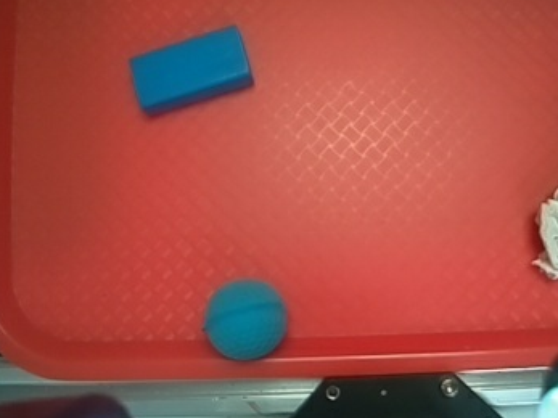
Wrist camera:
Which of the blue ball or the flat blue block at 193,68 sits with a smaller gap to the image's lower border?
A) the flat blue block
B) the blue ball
B) the blue ball
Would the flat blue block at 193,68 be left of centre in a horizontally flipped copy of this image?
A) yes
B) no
B) no
